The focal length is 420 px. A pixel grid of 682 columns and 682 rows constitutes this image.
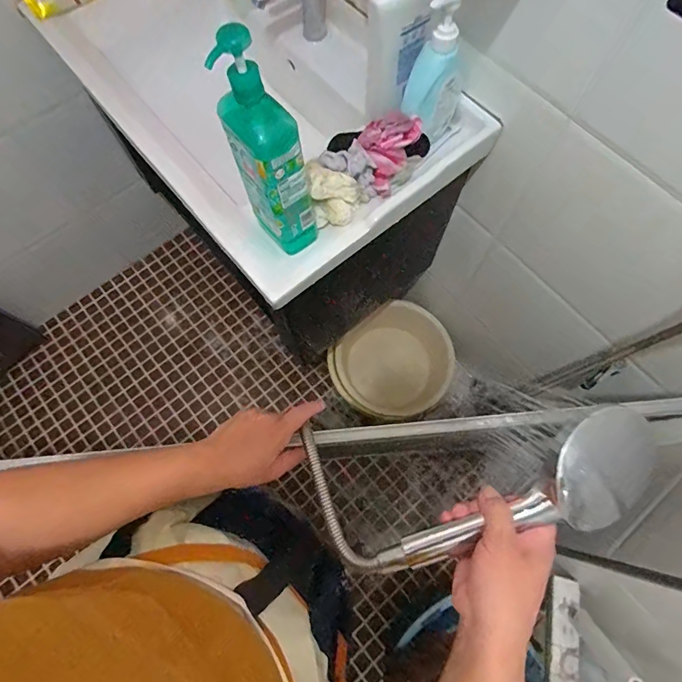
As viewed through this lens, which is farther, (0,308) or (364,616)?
(0,308)

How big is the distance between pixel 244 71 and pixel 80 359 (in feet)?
4.330

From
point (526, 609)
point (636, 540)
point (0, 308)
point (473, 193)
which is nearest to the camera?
point (526, 609)

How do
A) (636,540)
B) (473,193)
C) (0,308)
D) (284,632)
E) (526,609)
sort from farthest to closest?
(0,308), (473,193), (636,540), (284,632), (526,609)

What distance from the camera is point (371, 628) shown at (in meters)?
0.683

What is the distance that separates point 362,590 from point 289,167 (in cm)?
66.8

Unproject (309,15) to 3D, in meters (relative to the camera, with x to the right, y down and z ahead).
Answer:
(-0.059, -0.607, 0.783)

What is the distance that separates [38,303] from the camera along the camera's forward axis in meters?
1.446

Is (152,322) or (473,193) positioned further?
(152,322)

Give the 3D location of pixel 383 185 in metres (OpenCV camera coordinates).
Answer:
(0.063, -0.232, 0.626)

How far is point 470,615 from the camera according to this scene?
0.309m

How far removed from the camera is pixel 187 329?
1474mm

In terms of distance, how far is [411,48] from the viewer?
60.4 cm

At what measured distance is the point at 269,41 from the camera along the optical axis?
818 millimetres

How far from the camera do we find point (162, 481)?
39.6 centimetres

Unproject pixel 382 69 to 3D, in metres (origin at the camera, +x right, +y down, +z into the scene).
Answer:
(0.062, -0.406, 0.627)

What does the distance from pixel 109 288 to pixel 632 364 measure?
1580 mm

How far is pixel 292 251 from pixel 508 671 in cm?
52.8

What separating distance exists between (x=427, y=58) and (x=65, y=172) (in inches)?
45.12

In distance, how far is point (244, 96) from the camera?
17.35 inches

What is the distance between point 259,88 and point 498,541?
1.570 ft

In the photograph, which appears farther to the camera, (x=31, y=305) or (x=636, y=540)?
(x=31, y=305)

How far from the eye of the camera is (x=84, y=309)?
1481 millimetres
